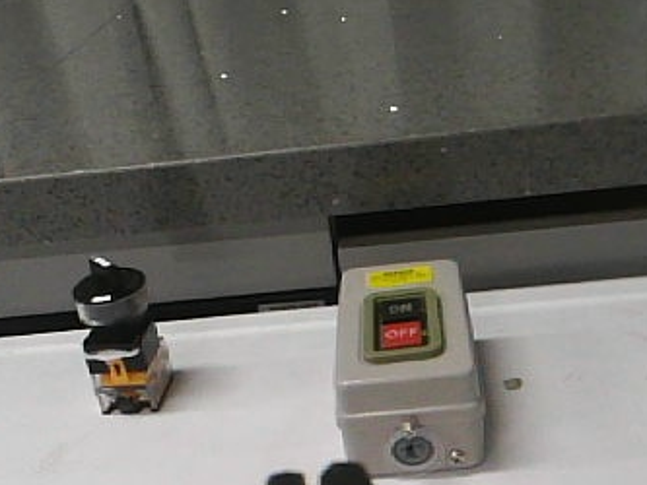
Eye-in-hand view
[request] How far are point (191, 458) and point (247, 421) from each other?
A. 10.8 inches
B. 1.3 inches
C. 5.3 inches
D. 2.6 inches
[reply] B
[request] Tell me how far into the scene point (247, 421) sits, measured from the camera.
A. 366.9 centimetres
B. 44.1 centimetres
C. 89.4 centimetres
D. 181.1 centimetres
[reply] B
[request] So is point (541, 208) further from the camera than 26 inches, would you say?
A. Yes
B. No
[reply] B
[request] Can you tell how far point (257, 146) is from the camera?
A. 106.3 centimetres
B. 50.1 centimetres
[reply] B
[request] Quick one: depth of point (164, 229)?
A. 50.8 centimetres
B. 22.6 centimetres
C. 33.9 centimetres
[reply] A
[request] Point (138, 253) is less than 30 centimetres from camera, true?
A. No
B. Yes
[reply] A
